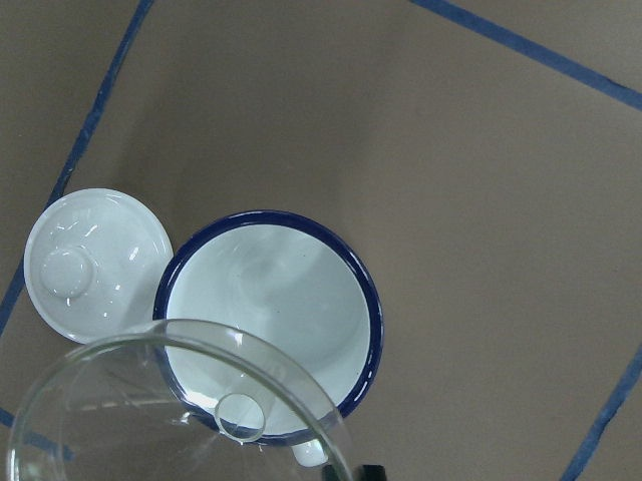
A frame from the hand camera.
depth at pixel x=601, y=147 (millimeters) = 292
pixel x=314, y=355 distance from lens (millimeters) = 303
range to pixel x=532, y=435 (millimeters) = 305
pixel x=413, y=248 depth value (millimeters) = 308
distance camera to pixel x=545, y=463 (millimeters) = 304
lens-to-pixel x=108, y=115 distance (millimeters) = 328
